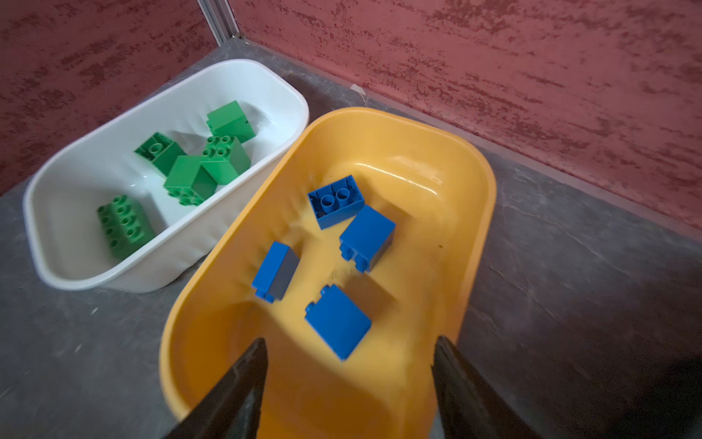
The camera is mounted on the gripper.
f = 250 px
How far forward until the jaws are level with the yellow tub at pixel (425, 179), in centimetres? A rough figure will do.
Roughly 17 centimetres.
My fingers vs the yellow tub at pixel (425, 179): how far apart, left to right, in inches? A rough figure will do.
From here, 3 inches to the right.
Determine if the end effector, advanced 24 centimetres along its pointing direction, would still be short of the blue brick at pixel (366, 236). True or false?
False.
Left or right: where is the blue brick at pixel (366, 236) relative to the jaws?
From what I can see, right.
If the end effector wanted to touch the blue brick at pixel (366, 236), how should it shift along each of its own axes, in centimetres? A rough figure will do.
Move 2 centimetres to the right, 2 centimetres down and 11 centimetres forward.
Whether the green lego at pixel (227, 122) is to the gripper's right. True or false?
False.
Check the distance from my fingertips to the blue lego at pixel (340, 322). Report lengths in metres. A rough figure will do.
0.08 metres, roughly.
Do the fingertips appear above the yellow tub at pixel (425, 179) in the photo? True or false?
False.
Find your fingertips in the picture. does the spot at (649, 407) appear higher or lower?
The spot at (649, 407) is lower in the picture.
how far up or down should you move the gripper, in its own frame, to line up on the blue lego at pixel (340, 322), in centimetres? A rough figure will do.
The up/down move of the end effector in its own frame that lines it up with the blue lego at pixel (340, 322) is 6 centimetres down.
